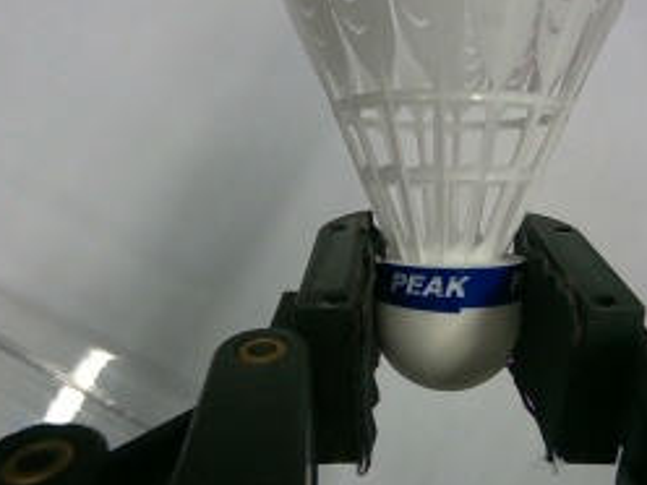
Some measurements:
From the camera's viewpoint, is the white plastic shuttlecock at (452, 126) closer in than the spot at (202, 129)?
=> yes
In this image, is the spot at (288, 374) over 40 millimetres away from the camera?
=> yes
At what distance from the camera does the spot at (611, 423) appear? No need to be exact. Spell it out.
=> seventy-four millimetres
